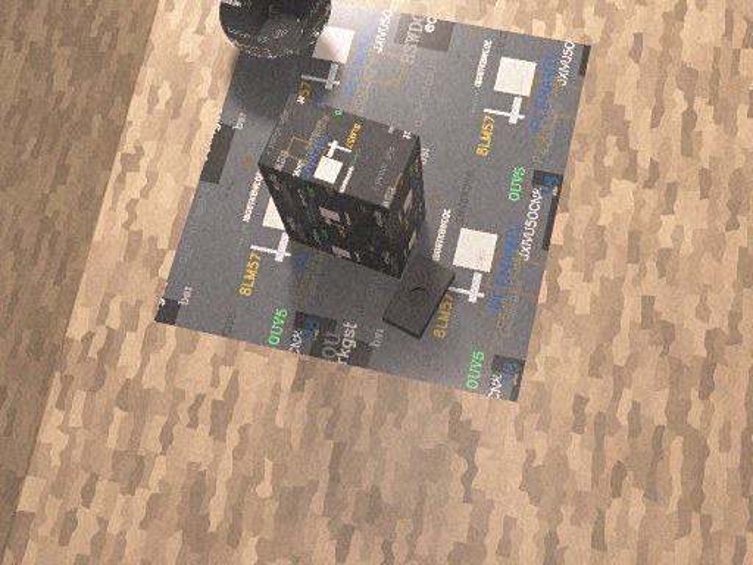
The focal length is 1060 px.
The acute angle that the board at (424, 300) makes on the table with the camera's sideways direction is 61°.
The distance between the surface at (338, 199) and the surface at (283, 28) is 29 cm.
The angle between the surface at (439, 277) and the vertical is 90°.
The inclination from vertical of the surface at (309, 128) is 90°.
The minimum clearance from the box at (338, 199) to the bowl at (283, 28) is 11 cm.
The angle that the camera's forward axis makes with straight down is 19°.
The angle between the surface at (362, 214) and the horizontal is 90°.
